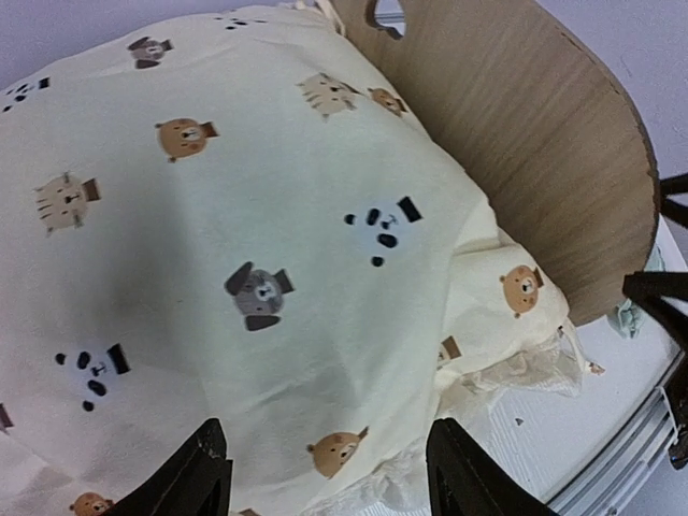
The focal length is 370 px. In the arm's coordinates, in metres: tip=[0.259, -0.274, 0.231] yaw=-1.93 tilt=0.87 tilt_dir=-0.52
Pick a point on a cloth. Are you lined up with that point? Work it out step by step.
Cloth: pixel (323, 323)
Spot straight below the gripper: (309, 427)
Offset right in the image ≈ 0.004 m
Offset up in the image ≈ 0.045 m
Image right, in the arm's axes = (cos(yaw), sin(yaw)) = (cos(-1.93), sin(-1.93)) = (-0.352, -0.936)
Image up, in the arm's axes = (-sin(yaw), cos(yaw)) = (0.936, -0.352)
Move = offset right · image right + offset up · image up = 0.004 · (-0.352, -0.936) + 0.045 · (0.936, -0.352) = (0.041, -0.020) m
Target = tip + move = (0.259, -0.274) + (0.041, -0.020) = (0.300, -0.294) m
Distance to move = √(0.041² + (-0.020)²) = 0.046 m
Lined up (within 0.02 m)? 0.046 ≥ 0.02, so no
